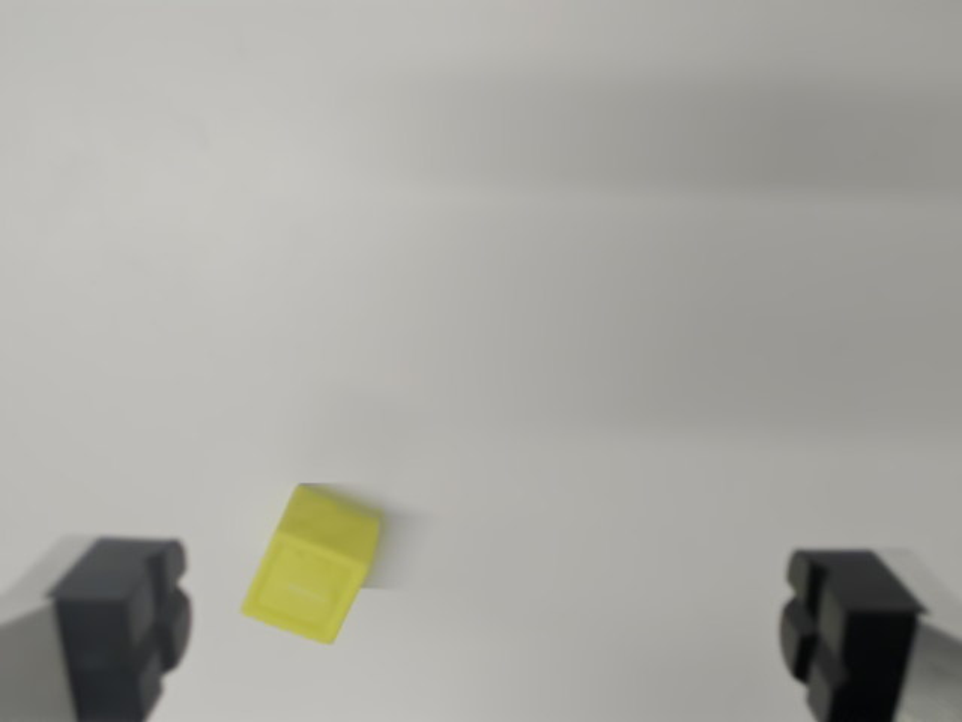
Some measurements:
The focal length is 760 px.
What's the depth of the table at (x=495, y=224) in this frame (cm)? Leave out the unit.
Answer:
41.1
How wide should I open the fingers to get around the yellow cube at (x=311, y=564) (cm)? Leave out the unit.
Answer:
5.6
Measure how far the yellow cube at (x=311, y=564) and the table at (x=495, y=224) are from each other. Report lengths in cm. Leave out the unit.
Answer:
20.8
